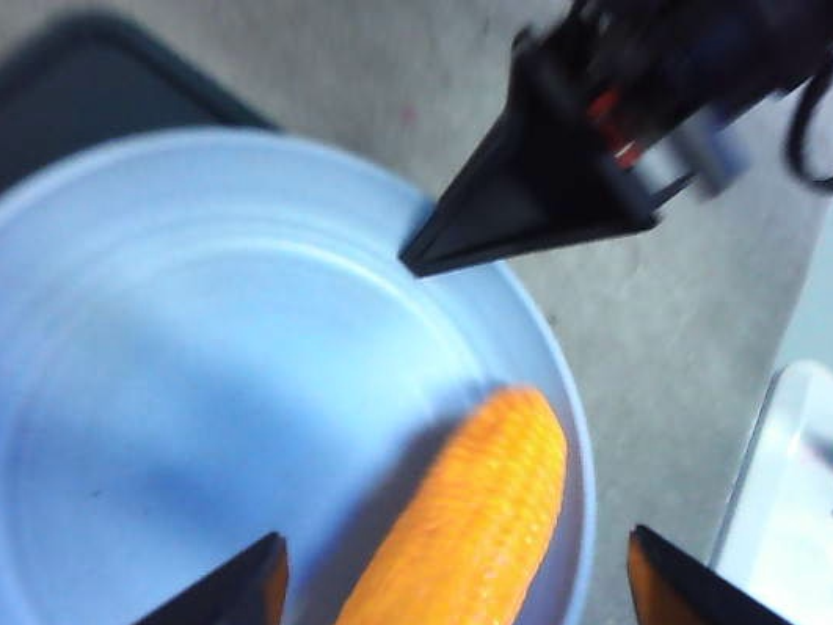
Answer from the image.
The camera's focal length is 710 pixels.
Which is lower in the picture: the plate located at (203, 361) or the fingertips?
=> the fingertips
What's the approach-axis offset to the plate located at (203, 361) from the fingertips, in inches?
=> 4.8 in
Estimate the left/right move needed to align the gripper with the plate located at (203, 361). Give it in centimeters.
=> 8.8 cm to the left
